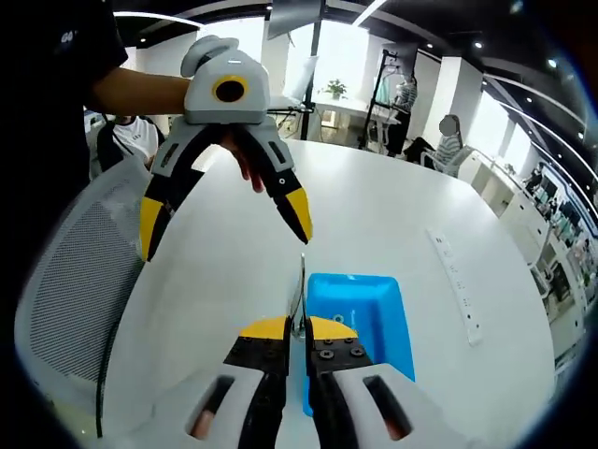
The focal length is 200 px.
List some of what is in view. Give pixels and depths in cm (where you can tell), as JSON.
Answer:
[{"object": "container", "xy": [364, 299], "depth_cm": 26.2}, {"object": "tweezers", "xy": [299, 295]}]

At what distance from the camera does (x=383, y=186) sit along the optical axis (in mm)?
527

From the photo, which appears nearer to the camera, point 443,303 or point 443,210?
point 443,303

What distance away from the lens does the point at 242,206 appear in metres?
0.392

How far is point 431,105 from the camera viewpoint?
279.2 centimetres

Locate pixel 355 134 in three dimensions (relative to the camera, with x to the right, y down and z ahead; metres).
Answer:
(0.792, -1.348, 2.524)

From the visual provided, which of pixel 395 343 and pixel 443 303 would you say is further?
pixel 443 303

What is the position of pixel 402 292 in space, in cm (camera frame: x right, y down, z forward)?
(16.8, 10.5, 28.3)

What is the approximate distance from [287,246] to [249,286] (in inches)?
3.82

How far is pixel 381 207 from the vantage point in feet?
1.479

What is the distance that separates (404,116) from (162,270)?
101.38 inches

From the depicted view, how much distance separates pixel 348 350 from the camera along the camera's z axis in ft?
0.234

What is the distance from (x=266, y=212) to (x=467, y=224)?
0.610m

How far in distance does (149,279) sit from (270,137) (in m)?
0.277

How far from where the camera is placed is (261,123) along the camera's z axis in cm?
17.3

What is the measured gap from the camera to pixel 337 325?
0.310 ft

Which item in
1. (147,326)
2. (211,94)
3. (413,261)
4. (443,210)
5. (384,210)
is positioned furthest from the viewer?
(443,210)

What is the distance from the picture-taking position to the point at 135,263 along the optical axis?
0.258m
